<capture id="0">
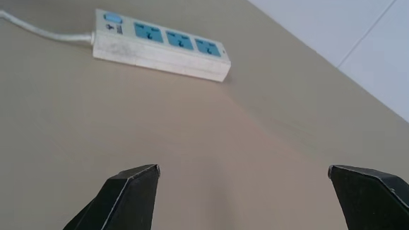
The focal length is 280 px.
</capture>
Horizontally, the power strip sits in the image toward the left.
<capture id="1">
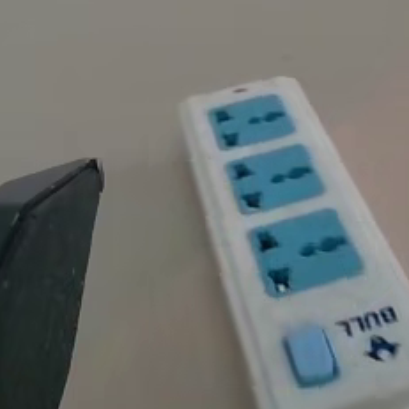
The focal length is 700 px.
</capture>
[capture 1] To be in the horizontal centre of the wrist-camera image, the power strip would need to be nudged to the left.
